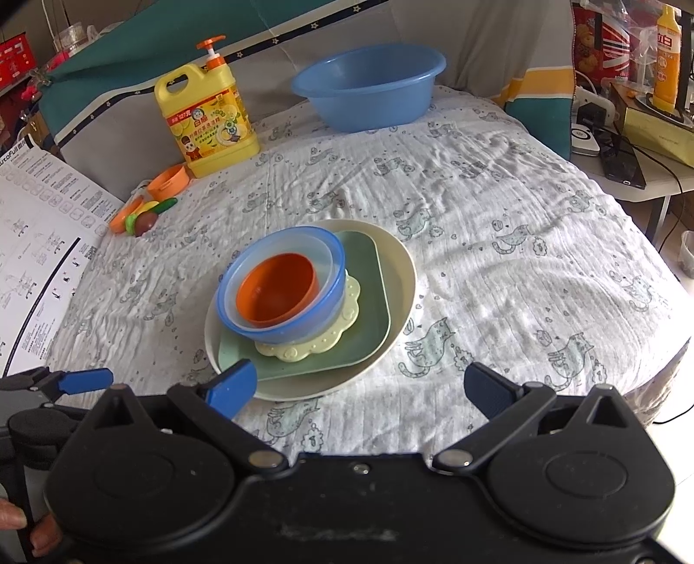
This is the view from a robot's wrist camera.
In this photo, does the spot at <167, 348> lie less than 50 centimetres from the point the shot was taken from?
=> Yep
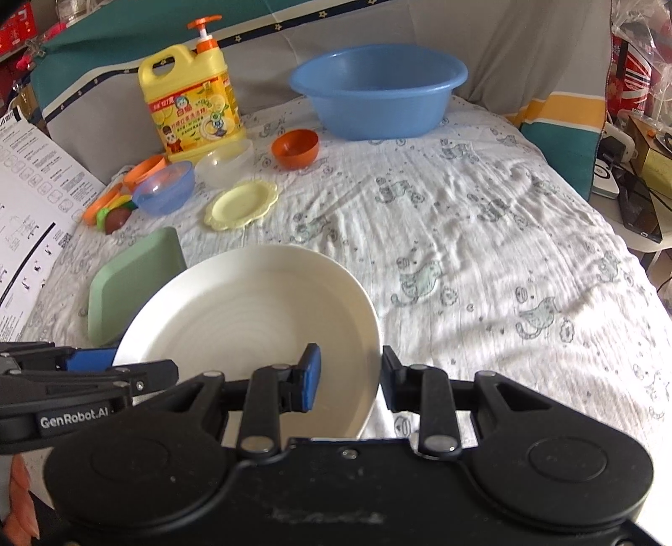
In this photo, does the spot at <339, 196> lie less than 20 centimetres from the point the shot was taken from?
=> Nope
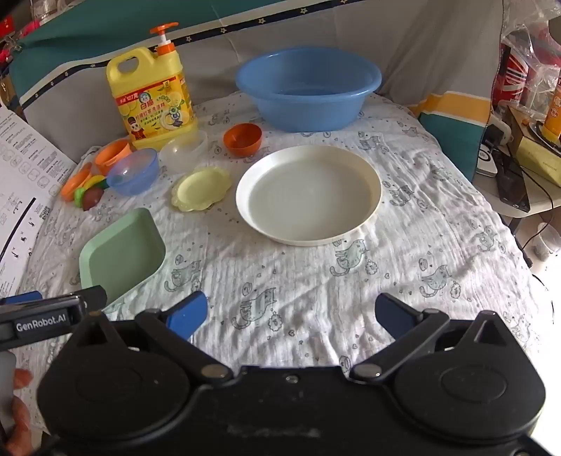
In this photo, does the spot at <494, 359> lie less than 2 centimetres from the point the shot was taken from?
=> Nope
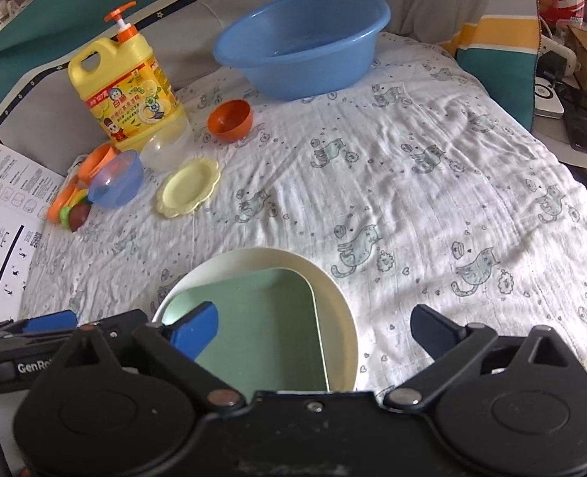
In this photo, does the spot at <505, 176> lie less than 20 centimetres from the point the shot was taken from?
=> Nope
